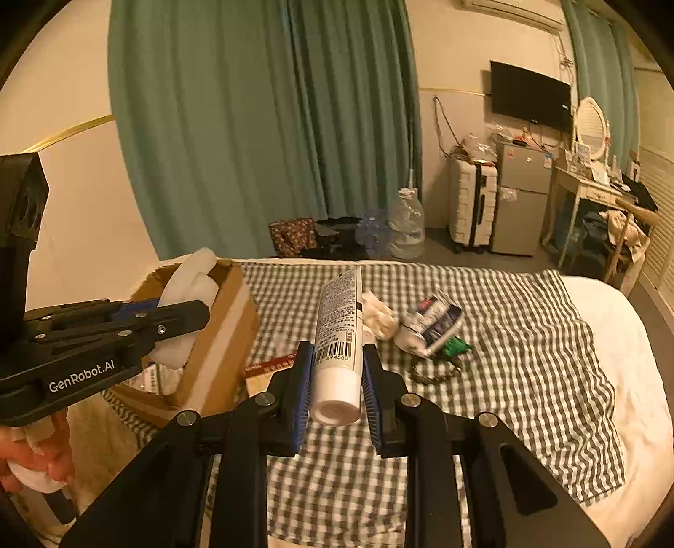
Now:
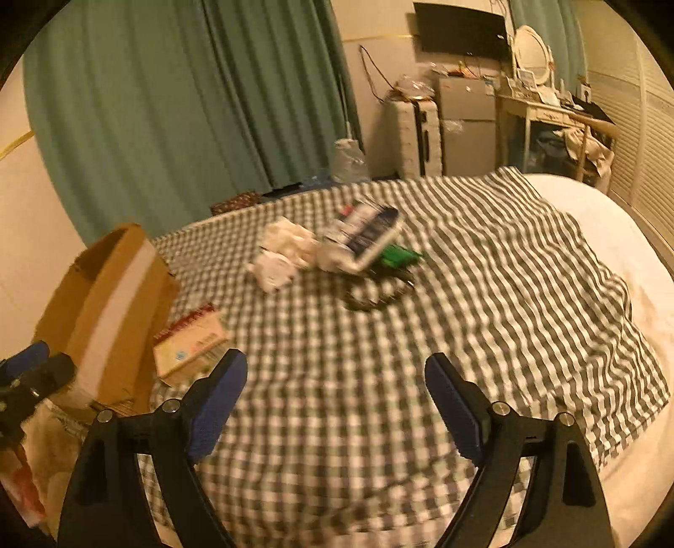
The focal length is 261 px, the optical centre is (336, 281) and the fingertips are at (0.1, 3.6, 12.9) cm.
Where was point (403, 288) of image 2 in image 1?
[452, 371]
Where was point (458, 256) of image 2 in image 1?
[496, 353]
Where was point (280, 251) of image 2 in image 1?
[365, 321]
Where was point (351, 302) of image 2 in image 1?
[414, 375]
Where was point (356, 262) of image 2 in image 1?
[426, 349]
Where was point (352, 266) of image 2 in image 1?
[423, 352]
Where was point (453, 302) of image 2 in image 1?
[484, 389]
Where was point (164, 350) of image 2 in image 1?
[255, 381]
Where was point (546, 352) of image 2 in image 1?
[538, 434]
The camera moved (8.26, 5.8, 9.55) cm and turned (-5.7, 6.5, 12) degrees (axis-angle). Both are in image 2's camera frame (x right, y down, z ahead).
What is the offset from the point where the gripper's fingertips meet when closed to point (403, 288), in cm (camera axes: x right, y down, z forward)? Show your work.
In image 1: (452, 371)
Lens distortion: too large to triangulate
Depth ≈ 28.7 cm
Right of the camera = (x − centre x) × depth / focal length = (403 − 336) × 28.7 / 261 = 7.4 cm
Down from the camera = (y − centre y) × depth / focal length = (288 − 281) × 28.7 / 261 = 0.8 cm
From the fingertips = (right, down, depth) − fingertips = (7.4, 0.8, 28.7) − (0.1, 3.6, 12.9) = (7.3, -2.8, 15.8) cm
Is that point where the fingertips would close? no
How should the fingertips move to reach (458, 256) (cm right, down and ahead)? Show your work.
In image 1: (496, 353)
Lens distortion: too large to triangulate
Depth ≈ 29.3 cm
Right of the camera ≈ 15.0 cm
Down from the camera ≈ -3.0 cm
From the fingertips = (right, down, depth) − fingertips = (15.0, -3.0, 29.3) − (0.1, 3.6, 12.9) = (14.9, -6.6, 16.4) cm
Is that point where the fingertips would close? no
